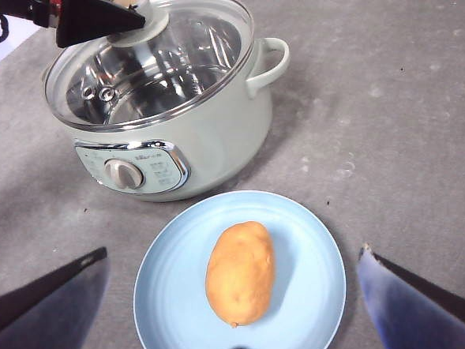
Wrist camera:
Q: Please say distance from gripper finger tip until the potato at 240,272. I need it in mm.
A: about 172 millimeters
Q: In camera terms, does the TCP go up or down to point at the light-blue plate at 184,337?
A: down
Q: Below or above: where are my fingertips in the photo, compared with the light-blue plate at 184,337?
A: above
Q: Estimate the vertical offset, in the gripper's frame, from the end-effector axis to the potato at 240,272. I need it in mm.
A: down 103 millimeters
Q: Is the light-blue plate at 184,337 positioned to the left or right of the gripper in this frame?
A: left
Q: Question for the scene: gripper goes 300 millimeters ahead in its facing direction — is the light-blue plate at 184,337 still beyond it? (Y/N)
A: N
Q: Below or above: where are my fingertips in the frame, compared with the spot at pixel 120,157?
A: below
